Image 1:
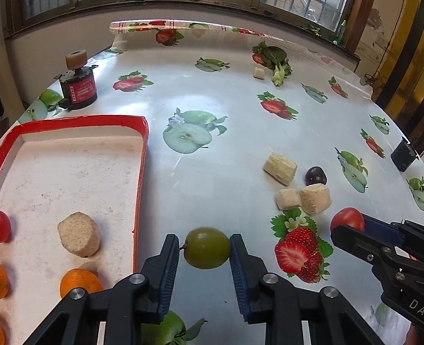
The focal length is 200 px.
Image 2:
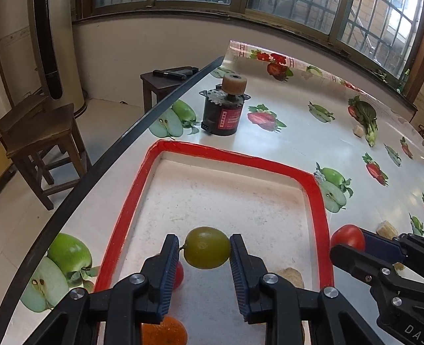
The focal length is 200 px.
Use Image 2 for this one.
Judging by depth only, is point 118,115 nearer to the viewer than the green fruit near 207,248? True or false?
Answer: false
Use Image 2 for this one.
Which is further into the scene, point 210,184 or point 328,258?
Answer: point 210,184
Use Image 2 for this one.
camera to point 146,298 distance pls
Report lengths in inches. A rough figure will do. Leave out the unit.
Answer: 3
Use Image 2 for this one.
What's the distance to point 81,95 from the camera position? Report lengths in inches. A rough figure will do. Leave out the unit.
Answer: 60
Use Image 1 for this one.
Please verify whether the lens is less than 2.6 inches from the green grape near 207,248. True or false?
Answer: false
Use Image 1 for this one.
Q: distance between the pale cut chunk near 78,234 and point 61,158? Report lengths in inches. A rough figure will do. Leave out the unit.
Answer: 5
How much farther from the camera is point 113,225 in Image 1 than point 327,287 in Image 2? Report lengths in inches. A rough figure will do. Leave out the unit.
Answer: 4
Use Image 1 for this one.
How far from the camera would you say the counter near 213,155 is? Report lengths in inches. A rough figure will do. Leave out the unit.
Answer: 9
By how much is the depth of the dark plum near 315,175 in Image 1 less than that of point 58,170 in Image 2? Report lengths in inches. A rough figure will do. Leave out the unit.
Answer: 34
